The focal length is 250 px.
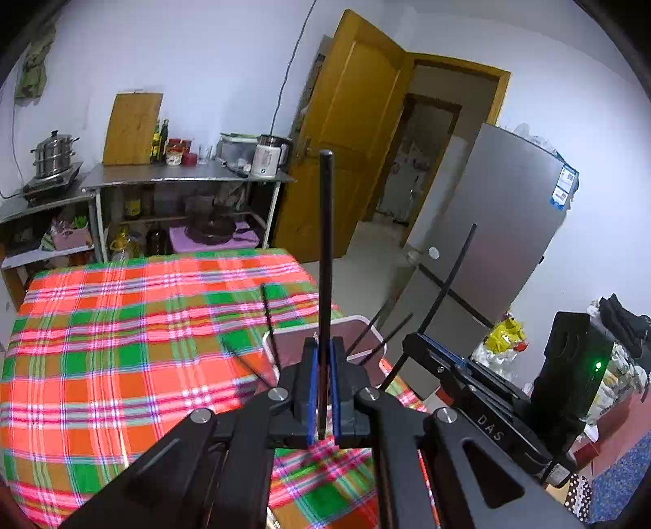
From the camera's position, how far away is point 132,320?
1.130 feet

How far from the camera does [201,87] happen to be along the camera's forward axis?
40.41 inches

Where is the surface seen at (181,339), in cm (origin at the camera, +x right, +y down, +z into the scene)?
(-23.3, 9.9, 36.1)

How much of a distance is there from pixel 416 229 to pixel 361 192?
4.230 ft

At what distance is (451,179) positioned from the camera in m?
2.38

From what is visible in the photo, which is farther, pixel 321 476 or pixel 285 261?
pixel 285 261

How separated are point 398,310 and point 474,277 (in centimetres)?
45.4

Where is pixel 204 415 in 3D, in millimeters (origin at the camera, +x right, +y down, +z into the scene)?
(-37, 42, 63)

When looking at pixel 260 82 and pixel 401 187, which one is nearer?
pixel 260 82

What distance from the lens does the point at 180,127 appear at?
1.11 metres

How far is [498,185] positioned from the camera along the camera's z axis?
0.78 meters

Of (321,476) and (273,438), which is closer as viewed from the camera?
(273,438)

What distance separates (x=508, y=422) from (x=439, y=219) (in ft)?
9.62

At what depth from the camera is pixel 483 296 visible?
91.2cm

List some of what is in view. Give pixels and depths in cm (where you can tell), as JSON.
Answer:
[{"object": "black chopstick", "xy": [325, 252]}, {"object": "plaid cloth", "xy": [121, 346], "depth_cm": 29.8}, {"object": "grey fridge", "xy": [488, 244], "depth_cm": 86.8}, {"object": "steel counter", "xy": [182, 177], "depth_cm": 98.0}, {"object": "white-rimmed rectangular container", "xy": [358, 326], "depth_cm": 33.7}, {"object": "yellow door", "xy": [354, 134], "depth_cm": 151.0}]

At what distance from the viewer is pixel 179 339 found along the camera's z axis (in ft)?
1.18

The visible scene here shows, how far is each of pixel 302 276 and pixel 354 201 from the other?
1500 mm

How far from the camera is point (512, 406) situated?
110 mm
